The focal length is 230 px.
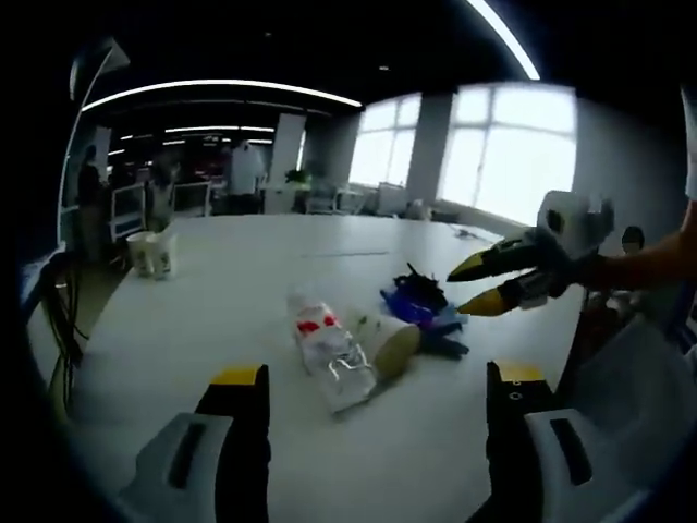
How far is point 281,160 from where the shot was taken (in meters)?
4.776

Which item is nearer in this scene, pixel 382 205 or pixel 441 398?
pixel 441 398

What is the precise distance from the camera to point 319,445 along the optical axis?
0.151 metres

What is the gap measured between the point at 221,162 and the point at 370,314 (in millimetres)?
3380

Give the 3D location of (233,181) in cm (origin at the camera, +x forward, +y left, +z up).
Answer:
(213.7, 153.0, 97.2)

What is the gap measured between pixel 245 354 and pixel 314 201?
328.4cm

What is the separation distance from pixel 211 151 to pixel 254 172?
984 mm

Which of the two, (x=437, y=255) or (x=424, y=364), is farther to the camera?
(x=437, y=255)

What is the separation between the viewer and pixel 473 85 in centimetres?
217.4

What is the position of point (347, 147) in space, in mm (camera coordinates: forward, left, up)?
(4439, 471, 2560)

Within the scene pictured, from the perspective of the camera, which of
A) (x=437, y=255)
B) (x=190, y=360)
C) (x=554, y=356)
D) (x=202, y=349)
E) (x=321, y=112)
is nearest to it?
(x=190, y=360)

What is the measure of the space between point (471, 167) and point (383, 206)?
49.55 inches

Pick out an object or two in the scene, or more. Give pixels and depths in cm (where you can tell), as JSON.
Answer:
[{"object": "dark cable", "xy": [418, 284]}, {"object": "white table", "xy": [218, 327], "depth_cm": 26.0}, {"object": "white printed cup", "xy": [153, 254]}]

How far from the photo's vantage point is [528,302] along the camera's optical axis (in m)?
0.194

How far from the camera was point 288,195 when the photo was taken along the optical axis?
2.989 metres

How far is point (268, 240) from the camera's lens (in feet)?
2.111

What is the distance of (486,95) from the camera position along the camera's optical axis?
2084 mm

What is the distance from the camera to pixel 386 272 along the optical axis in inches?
21.85
